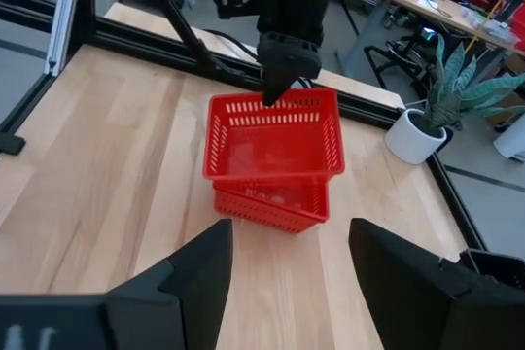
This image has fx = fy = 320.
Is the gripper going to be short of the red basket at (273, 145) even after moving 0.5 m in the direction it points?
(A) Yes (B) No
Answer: B
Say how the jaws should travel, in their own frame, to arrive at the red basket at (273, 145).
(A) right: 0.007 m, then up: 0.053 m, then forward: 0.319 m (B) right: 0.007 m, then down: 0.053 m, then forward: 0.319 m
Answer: B
